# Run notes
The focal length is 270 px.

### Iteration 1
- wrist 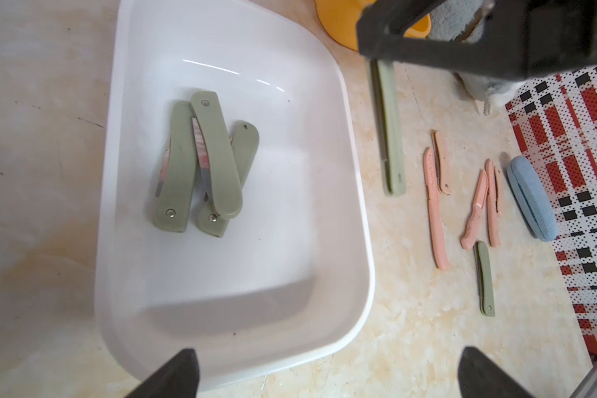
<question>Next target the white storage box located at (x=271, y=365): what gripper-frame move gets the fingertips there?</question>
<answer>1.2 inches to the left, then 2.2 inches down, then 1.4 inches forward</answer>

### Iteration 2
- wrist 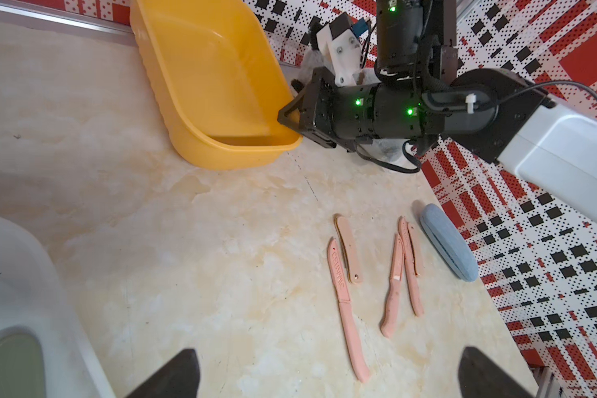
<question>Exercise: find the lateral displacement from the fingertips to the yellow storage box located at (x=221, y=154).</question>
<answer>4.4 inches to the left</answer>

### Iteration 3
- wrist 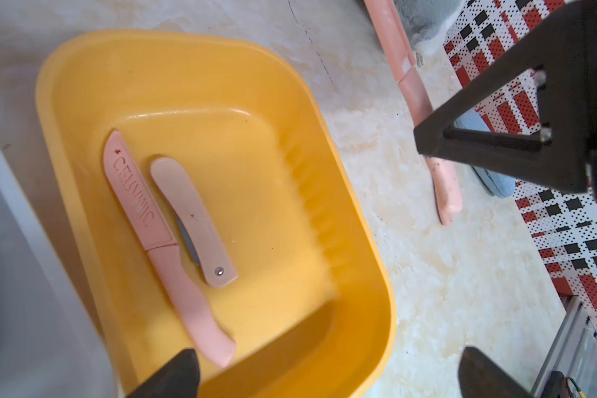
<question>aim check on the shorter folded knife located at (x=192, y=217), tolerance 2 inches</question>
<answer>Nope</answer>
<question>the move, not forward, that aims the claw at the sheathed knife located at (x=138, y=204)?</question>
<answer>5.1 inches to the left, then 0.3 inches up</answer>

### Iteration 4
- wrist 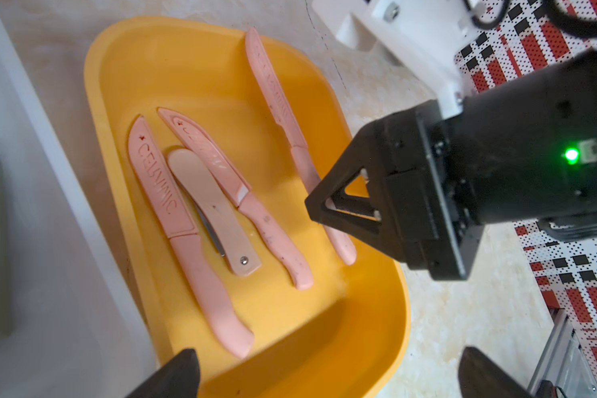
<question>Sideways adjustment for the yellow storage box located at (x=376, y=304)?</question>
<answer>1.7 inches to the right</answer>

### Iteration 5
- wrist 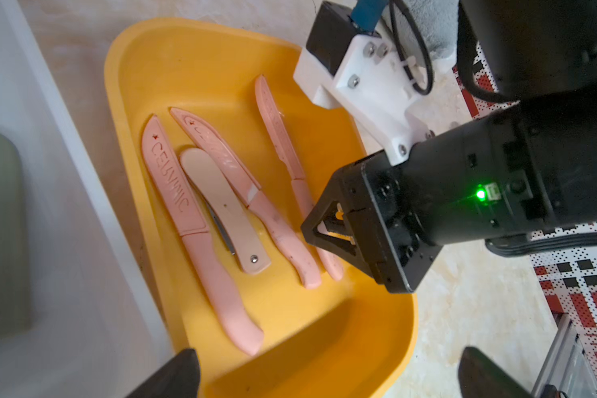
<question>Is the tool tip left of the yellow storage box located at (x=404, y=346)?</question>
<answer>Yep</answer>
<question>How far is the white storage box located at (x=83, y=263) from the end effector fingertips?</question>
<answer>Approximately 5.9 inches</answer>

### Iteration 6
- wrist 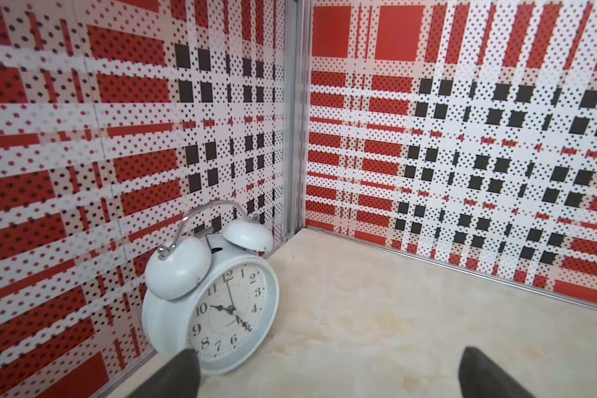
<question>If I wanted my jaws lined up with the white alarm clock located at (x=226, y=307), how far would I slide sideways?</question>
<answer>3.5 inches to the left</answer>
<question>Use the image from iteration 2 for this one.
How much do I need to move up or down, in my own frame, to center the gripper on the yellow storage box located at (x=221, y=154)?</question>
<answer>0.2 inches up</answer>
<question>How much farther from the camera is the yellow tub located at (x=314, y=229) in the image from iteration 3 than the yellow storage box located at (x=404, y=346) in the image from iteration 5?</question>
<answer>2.3 inches</answer>
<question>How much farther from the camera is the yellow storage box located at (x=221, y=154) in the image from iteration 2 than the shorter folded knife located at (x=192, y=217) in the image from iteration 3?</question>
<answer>3.6 inches</answer>
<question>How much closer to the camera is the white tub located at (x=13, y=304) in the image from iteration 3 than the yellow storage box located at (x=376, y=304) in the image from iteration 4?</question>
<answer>3.2 inches</answer>
